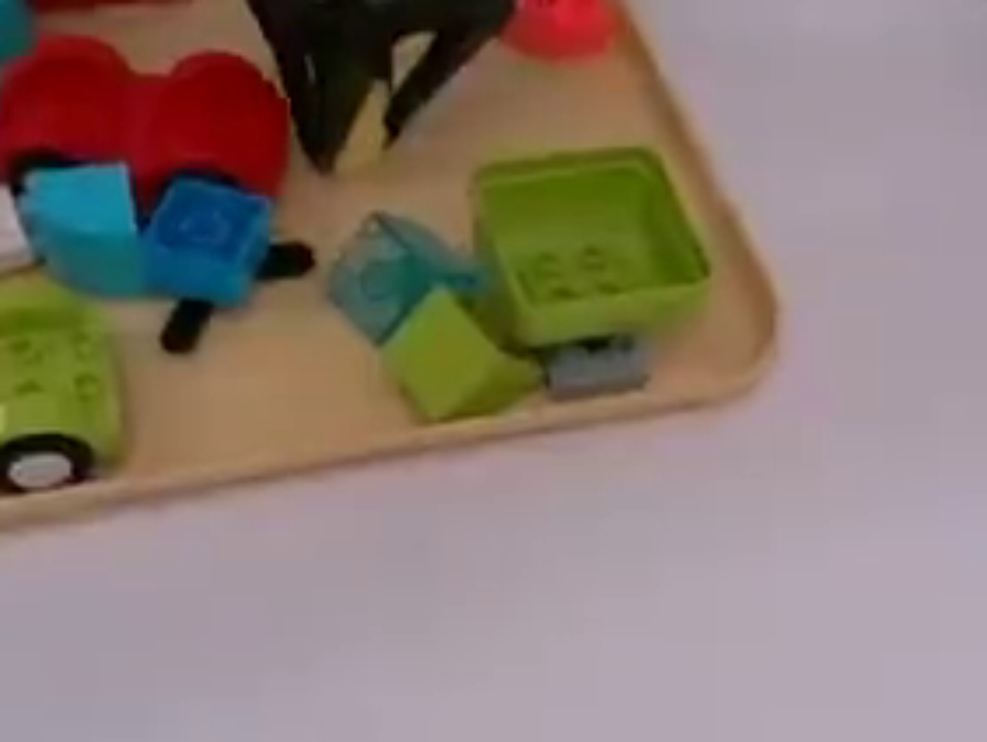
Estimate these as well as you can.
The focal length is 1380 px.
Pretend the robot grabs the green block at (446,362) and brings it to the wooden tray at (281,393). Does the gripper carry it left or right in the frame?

Left

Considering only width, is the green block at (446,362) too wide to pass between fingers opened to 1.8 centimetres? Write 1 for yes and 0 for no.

1

